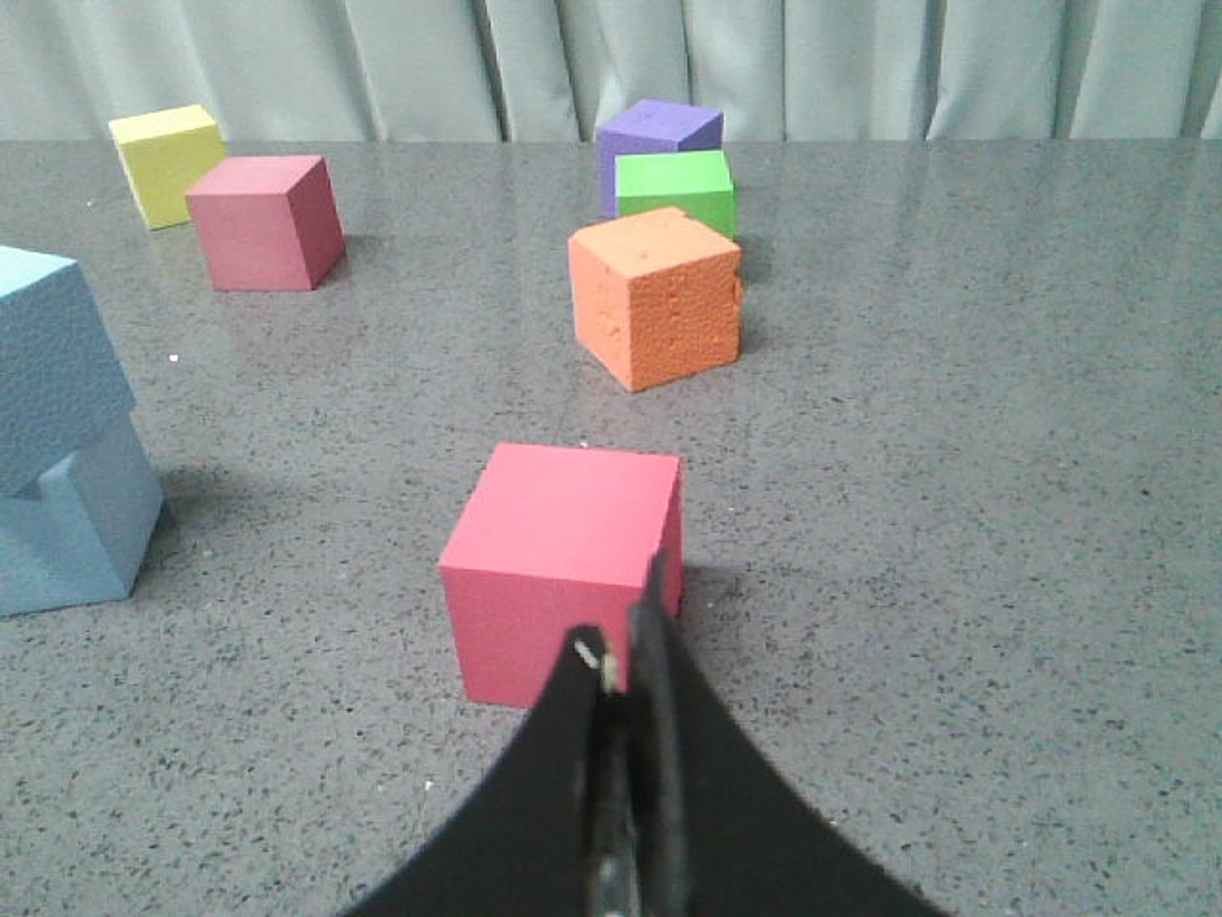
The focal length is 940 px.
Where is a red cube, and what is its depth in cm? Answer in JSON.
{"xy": [264, 218], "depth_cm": 53.0}
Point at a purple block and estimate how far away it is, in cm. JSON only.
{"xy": [655, 125], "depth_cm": 58.4}
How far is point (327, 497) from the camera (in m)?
0.394
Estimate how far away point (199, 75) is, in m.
0.782
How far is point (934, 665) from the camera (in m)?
0.305
